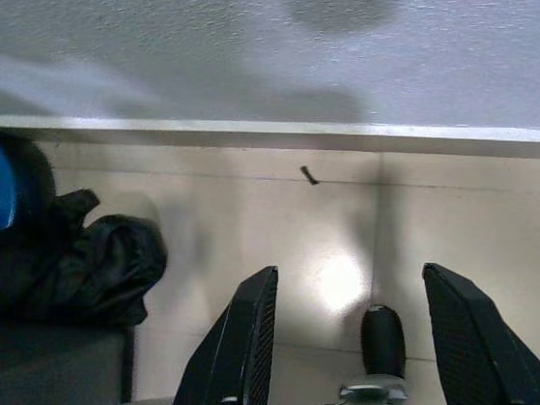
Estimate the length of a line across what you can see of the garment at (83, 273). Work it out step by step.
Actual size ≈ 24.4 cm
Edges: (83, 190), (83, 323)
Apparent size = 323 − 190 = 133 px
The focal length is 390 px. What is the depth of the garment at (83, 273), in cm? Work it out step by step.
Distance from the camera = focal length × actual size ÷ apparent size = 390 × 24.4 ÷ 133 = 71.5 cm
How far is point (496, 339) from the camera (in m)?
0.077
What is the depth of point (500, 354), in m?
0.074
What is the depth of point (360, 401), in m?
0.320
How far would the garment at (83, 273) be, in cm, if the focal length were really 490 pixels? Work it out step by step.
Distance from the camera = focal length × actual size ÷ apparent size = 490 × 24.4 ÷ 133 = 89.9 cm
